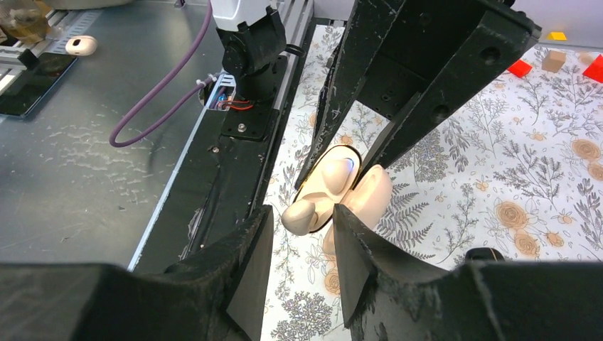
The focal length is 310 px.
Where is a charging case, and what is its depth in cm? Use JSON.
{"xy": [331, 186], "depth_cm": 15.7}
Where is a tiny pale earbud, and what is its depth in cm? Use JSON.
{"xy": [298, 217], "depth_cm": 14.6}
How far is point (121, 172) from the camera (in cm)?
46.0
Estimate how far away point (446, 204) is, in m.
0.421
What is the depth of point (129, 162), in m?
0.470
